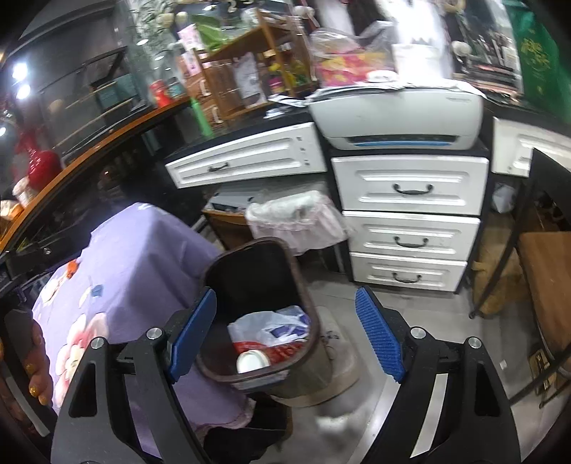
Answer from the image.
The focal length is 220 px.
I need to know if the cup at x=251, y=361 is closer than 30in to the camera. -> yes
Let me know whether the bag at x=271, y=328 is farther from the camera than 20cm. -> yes
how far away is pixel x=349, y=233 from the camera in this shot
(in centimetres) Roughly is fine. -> about 69cm
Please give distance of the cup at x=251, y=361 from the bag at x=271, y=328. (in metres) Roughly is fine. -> about 0.16m
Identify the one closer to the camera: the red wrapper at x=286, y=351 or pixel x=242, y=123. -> the red wrapper at x=286, y=351
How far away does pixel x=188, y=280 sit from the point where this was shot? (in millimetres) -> about 394mm
